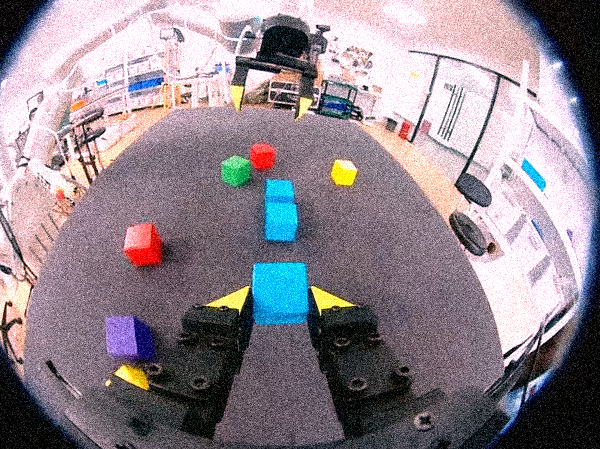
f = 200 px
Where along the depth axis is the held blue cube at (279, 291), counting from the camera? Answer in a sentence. The depth is 96 millimetres.
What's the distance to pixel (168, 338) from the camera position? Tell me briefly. About 120 millimetres from the camera.
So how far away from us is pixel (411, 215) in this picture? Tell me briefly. 292 millimetres.
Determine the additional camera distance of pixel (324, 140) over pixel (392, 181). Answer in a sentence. That's about 82 millimetres.
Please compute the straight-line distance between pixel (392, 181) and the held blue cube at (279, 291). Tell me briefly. Around 370 millimetres, point to point.
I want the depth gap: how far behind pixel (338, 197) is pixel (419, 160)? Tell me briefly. Around 2559 millimetres deeper.
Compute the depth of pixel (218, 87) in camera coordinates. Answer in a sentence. The camera is 2180 millimetres from pixel (218, 87).
